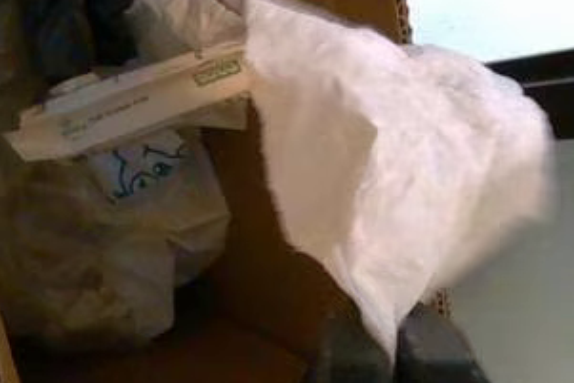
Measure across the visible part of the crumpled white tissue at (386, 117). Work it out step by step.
Real span ≈ 3.7 cm
Opposite edges: (277, 216), (457, 54)
Span in the image = √((457 − 277)² + (216 − 54)²) = 242 px
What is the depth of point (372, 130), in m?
0.10
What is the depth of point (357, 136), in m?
0.10
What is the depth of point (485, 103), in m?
0.11
